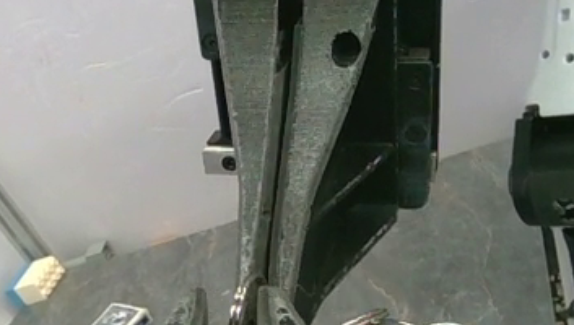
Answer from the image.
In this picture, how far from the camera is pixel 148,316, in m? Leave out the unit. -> 0.771
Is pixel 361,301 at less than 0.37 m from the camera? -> no
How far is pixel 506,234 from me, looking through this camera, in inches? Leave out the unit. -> 24.9
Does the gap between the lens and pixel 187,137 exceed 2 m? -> no
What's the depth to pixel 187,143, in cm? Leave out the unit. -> 90.1
